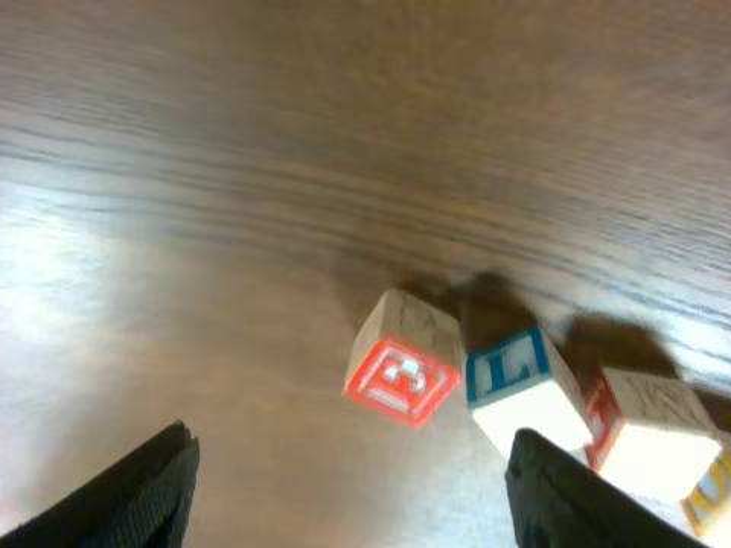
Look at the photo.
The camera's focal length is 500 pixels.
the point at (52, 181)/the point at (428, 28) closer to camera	the point at (428, 28)
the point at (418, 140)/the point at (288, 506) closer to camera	the point at (418, 140)
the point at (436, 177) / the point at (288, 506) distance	19.1 centimeters
